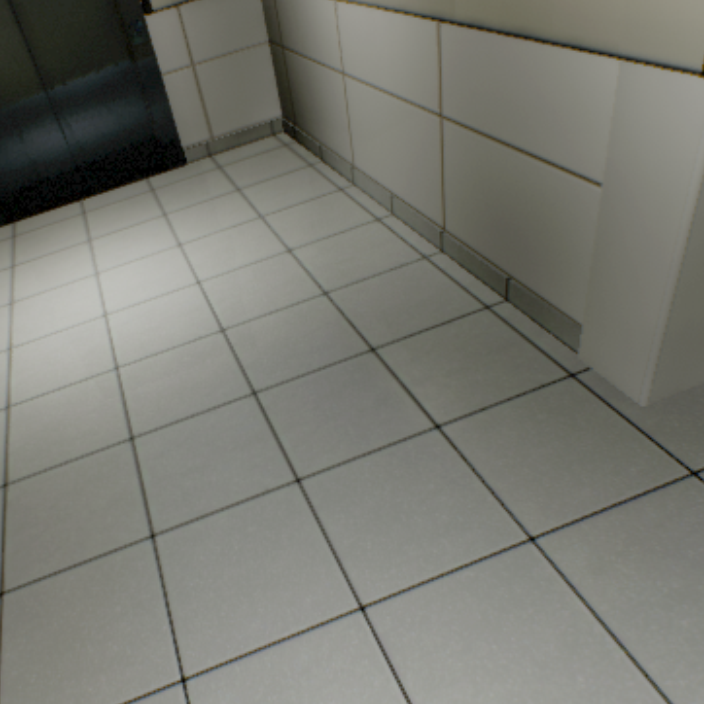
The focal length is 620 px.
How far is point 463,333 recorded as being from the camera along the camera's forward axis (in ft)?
8.30

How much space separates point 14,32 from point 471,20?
3.12m

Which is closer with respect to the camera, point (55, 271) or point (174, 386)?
point (174, 386)

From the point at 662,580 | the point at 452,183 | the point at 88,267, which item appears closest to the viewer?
the point at 662,580

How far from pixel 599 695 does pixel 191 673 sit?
0.96 metres

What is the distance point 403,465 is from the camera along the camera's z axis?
6.61ft

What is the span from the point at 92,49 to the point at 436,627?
4134 millimetres

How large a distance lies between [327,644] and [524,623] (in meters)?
0.48

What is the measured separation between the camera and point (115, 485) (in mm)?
2066

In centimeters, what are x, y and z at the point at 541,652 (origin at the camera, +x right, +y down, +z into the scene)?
(43, 71, 151)

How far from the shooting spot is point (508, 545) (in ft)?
5.75

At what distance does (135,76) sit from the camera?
424 centimetres

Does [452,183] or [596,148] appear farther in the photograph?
[452,183]

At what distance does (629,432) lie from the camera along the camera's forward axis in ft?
6.69

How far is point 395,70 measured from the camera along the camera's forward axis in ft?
9.53

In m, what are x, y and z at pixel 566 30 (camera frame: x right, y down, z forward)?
(0.55, -0.85, 1.85)

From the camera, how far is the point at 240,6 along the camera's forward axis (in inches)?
166

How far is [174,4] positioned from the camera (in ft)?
13.1

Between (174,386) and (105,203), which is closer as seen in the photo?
(174,386)

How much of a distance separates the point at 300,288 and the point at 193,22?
236cm

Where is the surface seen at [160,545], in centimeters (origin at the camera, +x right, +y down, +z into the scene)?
(-61, 61, 184)

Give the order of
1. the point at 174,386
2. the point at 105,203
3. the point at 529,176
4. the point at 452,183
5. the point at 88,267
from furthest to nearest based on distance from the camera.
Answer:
the point at 105,203, the point at 88,267, the point at 452,183, the point at 174,386, the point at 529,176

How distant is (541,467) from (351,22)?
7.66 ft
